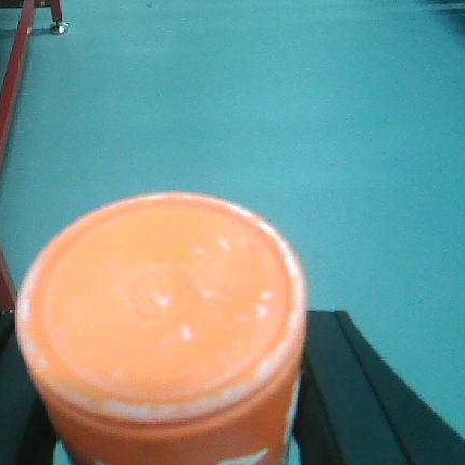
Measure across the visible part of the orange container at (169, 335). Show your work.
Actual span ≈ 5.1 cm
Edge pixels: (17, 335), (304, 335)
Span in pixels = 304 − 17 = 287 px
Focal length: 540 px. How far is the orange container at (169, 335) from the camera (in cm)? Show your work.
Depth = focal length × actual span / span in pixels = 540 × 5.1 / 287 = 9.6 cm
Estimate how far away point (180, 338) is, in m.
0.09
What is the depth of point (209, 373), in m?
0.09
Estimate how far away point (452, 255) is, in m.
1.40
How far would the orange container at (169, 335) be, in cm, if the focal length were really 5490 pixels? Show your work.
Depth = focal length × actual span / span in pixels = 5490 × 5.1 / 287 = 97.6 cm
